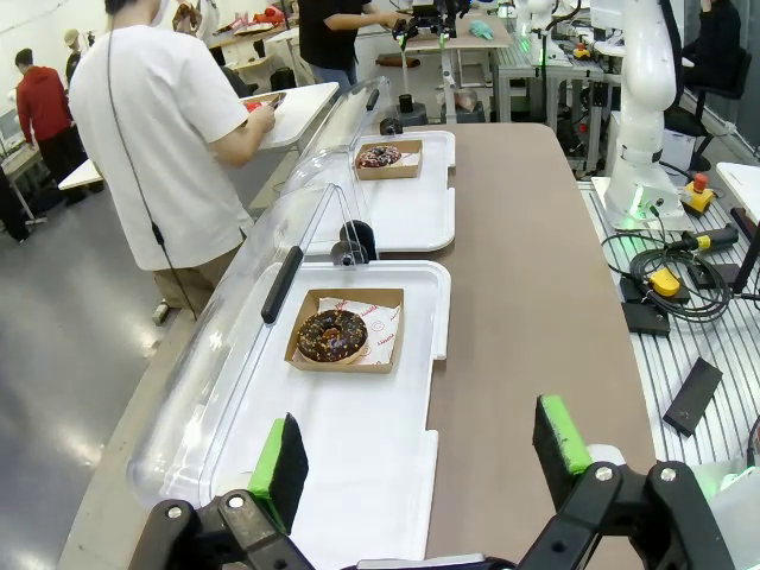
Looking at the picture, what's the actual width of the chocolate donut at pixel <334, 335>, in mm? No need to be exact. Just the number.
90
How far off is the chocolate donut at pixel <334, 335> from whoever took this picture, in mm? No need to be exact. Just the number.
554
